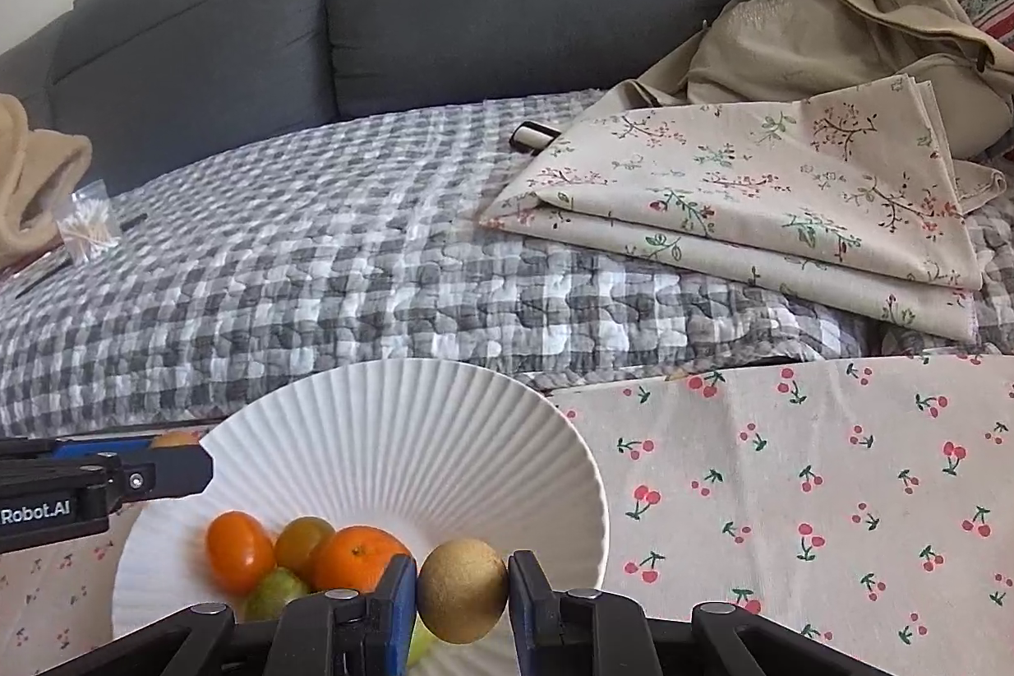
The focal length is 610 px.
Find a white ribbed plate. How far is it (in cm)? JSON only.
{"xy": [428, 450], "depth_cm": 29.1}
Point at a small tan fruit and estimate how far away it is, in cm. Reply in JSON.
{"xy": [464, 576], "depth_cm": 12.6}
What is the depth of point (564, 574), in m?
0.21
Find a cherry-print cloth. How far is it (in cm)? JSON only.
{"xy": [925, 513], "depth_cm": 20.9}
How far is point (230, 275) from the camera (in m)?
0.41
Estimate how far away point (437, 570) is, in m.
0.13
